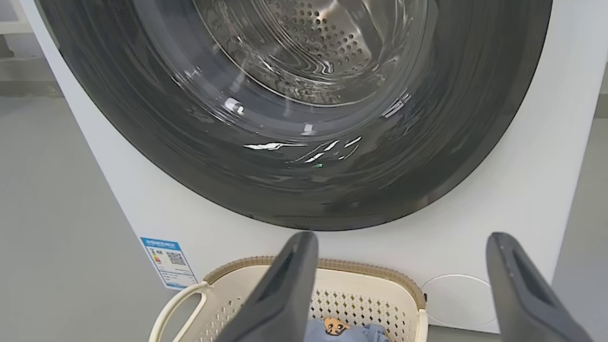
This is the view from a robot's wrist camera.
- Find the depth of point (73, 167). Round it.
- 1.16 m
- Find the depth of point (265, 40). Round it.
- 0.48 m
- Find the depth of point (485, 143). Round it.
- 0.35 m
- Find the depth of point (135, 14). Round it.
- 0.46 m
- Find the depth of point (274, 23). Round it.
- 0.47 m
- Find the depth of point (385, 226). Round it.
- 0.49 m
